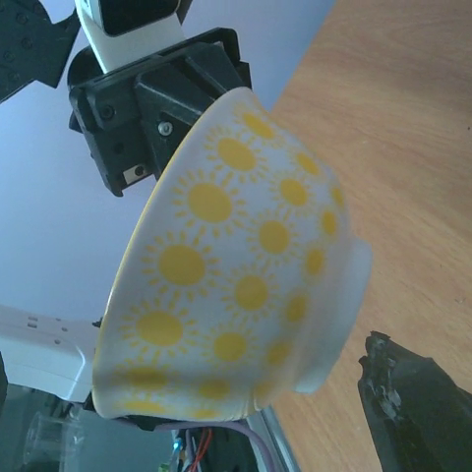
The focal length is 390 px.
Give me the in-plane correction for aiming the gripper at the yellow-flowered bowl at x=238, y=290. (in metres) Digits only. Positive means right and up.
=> (0.01, 0.02)
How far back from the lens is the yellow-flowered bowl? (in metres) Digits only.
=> 0.09
